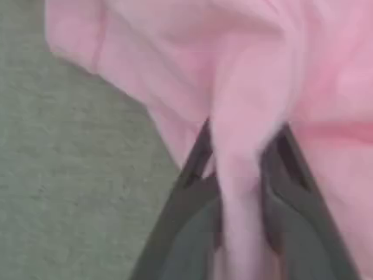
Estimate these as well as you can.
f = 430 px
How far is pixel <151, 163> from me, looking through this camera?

14.4 cm

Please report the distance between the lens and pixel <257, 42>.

9.0 cm

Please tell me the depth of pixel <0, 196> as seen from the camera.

16.3 cm

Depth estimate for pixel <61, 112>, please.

15.8 cm

